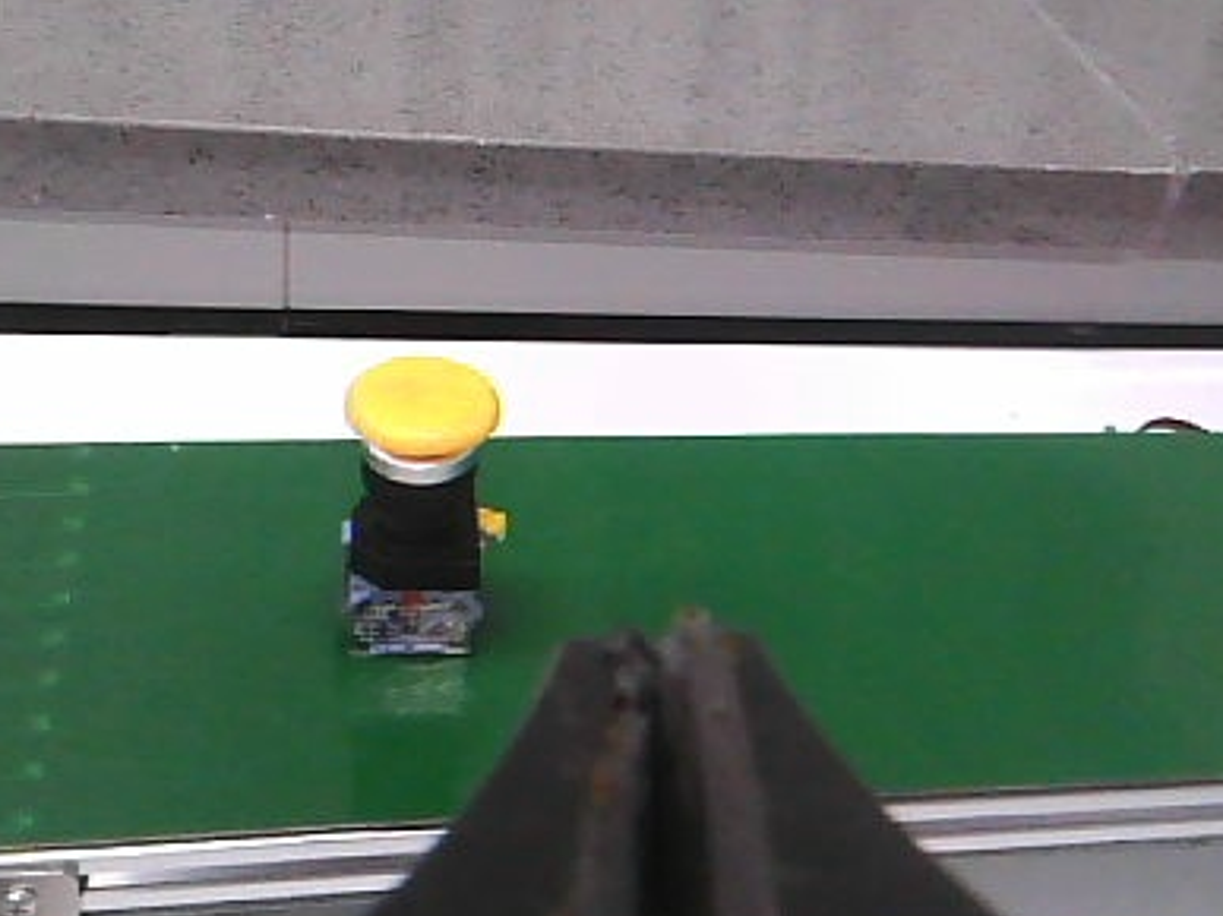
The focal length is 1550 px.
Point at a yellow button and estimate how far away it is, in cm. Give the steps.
Position in the image: (415, 405)
Opposite edges: (346, 409), (500, 409)
Size in the image = 500 − 346 = 154 px
Physical size ≈ 3.8 cm
Distance from the camera = focal length × physical size ÷ size in the image = 1550 × 3.8 ÷ 154 = 38.2 cm
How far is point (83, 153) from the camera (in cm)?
58.2
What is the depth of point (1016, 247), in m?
0.673
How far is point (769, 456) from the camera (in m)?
0.496
